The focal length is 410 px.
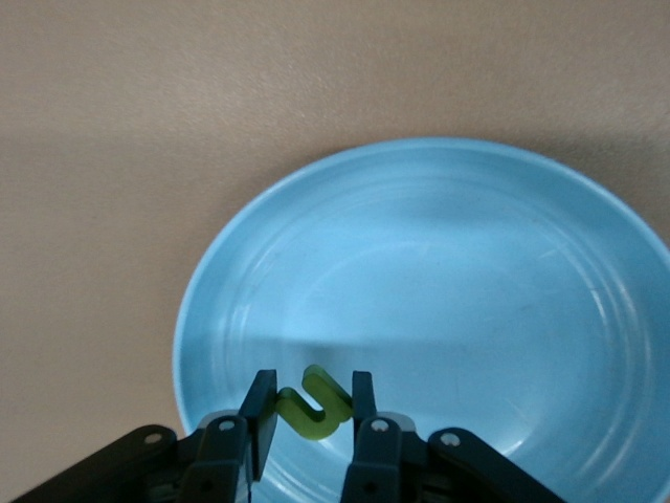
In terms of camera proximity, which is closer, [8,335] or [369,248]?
[369,248]

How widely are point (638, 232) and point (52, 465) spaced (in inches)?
11.80

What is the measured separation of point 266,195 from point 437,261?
0.238 feet

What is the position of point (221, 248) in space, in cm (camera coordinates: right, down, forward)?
(-4.4, -0.3, 15.4)

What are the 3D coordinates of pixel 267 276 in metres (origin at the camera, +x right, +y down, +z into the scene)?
(-0.030, 0.008, 0.171)

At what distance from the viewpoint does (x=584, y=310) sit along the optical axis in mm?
161

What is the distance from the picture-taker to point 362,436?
0.11 metres

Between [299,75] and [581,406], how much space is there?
0.18m

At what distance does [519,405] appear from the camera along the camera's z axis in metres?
0.18

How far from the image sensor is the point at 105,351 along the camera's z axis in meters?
0.20

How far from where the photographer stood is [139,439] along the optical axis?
0.11 metres

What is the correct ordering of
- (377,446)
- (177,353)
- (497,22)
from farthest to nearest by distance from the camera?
(177,353) > (497,22) > (377,446)

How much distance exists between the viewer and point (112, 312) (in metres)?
0.19

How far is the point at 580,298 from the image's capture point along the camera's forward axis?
0.524 feet

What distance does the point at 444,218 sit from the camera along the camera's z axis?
6.23 inches

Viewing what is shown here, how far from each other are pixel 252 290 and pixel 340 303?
3.8cm

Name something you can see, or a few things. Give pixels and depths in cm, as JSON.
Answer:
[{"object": "small curved green letter", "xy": [316, 428], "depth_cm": 15.1}]

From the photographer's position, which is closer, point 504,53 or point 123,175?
point 504,53
